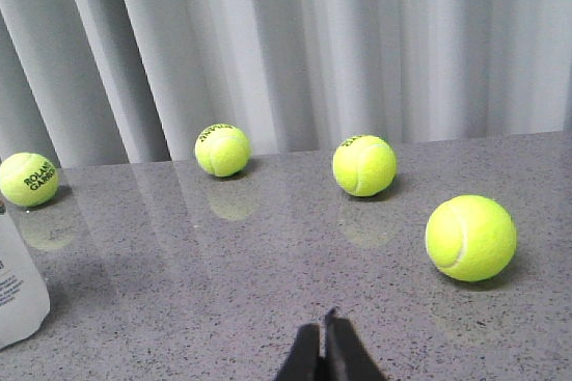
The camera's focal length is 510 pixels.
Query: will need to grip the ball near x=470, y=230, how wide is it
Measure in cm. Round it.
Result: Maybe 6 centimetres.
